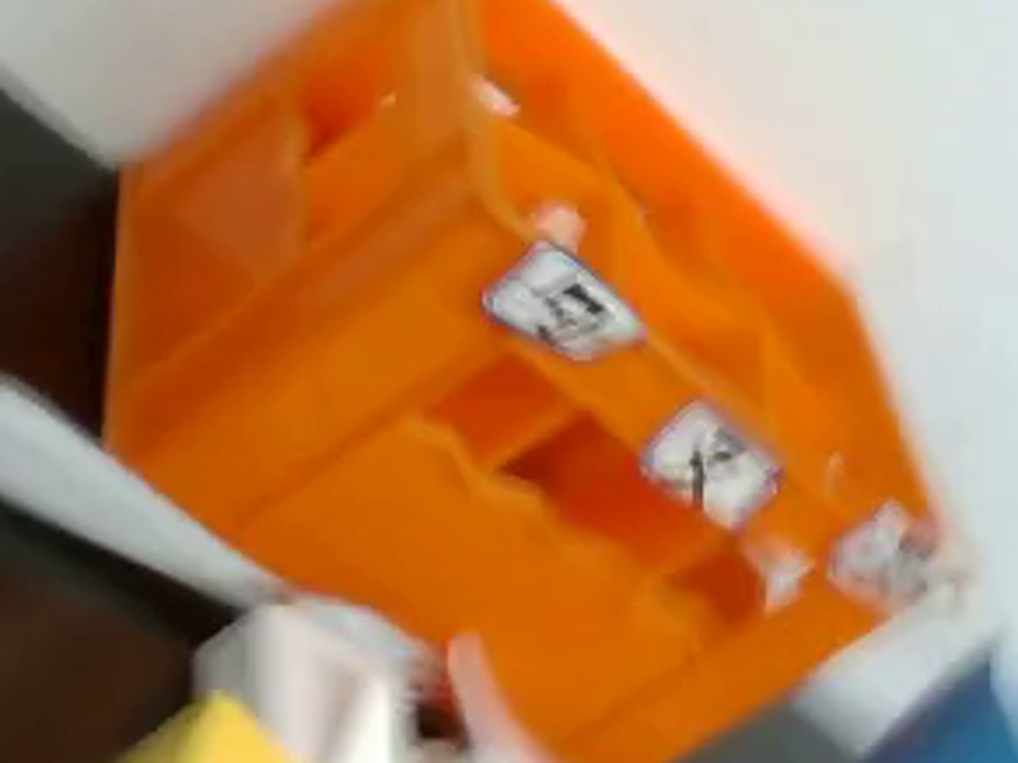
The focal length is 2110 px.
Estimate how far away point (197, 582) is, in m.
0.520
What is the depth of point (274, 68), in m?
0.587
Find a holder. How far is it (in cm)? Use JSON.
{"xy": [481, 355], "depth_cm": 48.3}
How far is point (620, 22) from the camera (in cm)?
60.1
